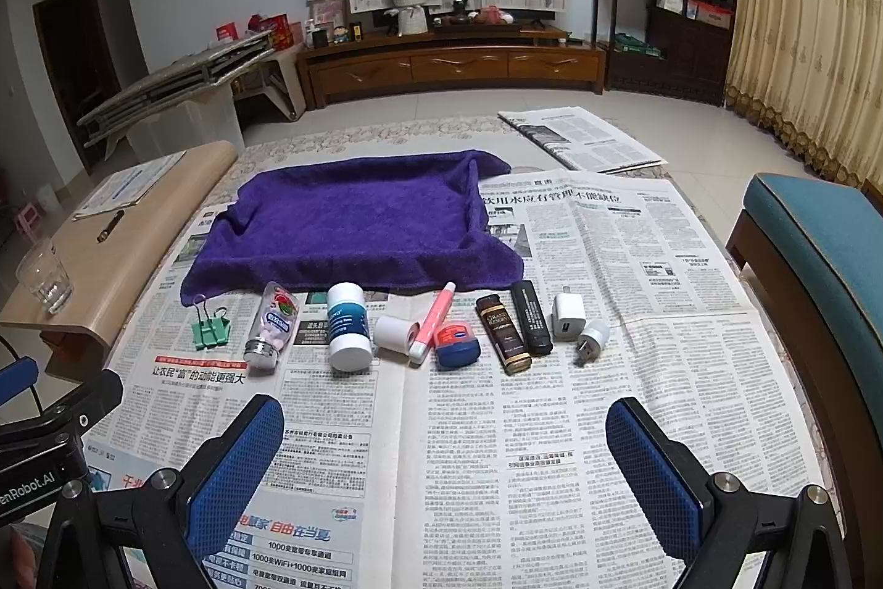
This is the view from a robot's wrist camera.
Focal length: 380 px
With x counting up from the image's left edge, would assigning the white charger's x to the green binder clip by mistake give an x that is too small or too large?

too large

Sweeping the white charger closer to the pink tube: fingers go on which side of the white charger, left or right, in the camera view?

right

